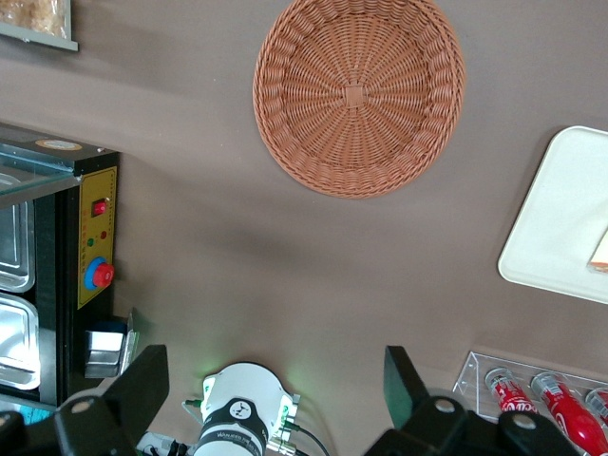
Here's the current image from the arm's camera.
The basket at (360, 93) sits 21.8 inches from the camera.
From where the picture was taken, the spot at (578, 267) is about 24.5 inches away.
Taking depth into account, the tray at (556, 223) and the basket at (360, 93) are 15.2 inches apart.
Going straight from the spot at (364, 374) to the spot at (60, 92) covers 29.4 inches.
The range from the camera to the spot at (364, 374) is 29.1 inches.
